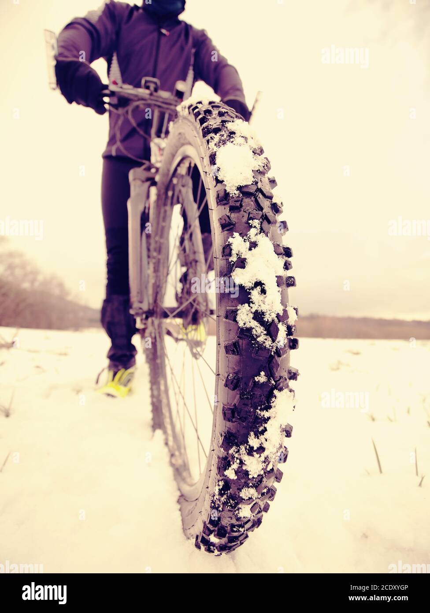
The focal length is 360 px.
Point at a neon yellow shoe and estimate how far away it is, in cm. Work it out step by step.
Pixel: (117, 383)
Edge pixels: (98, 393), (135, 370)
Size in pixels = sqrt((135 - 98)**2 + (393 - 370)**2) = 44 px
Physical size ~ 14.7 cm
Distance = focal length * physical size / size in pixels = 360 * 14.7 / 44 = 120.3 cm
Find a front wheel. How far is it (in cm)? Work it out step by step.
Pixel: (219, 325)
Edge pixels: (213, 105), (228, 549)
Size in pixels = sqrt((228 - 213)**2 + (549 - 105)**2) = 444 px
Physical size ~ 63.6 cm
Distance = focal length * physical size / size in pixels = 360 * 63.6 / 444 = 51.6 cm
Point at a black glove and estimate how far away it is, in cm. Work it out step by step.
Pixel: (80, 84)
Edge pixels: (57, 59), (105, 111)
Size in pixels = sqrt((105 - 57)**2 + (111 - 59)**2) = 71 px
Physical size ~ 15.9 cm
Distance = focal length * physical size / size in pixels = 360 * 15.9 / 71 = 80.6 cm
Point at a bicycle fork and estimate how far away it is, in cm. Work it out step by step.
Pixel: (139, 239)
Edge pixels: (138, 327), (140, 166)
Size in pixels = sqrt((140 - 138)**2 + (327 - 166)**2) = 161 px
Physical size ~ 42.7 cm
Distance = focal length * physical size / size in pixels = 360 * 42.7 / 161 = 95.5 cm
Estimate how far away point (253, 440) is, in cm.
49.3
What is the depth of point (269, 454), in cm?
50.1
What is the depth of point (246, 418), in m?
0.491
